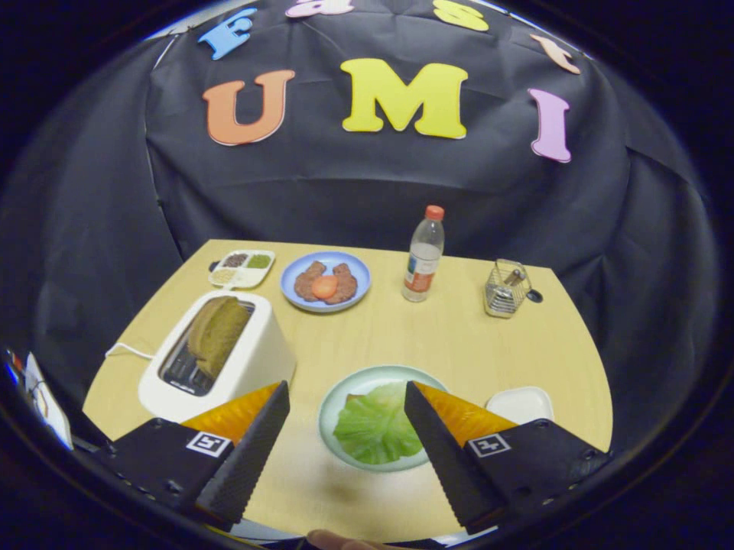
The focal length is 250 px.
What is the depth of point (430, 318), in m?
0.49
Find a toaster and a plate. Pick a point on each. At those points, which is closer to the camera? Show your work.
Toaster: at (180, 392), depth ~ 17.7 cm
Plate: at (330, 257), depth ~ 62.1 cm
Comparison: 17.7 < 62.1
Answer: toaster
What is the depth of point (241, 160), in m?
0.63
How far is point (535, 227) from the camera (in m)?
0.68
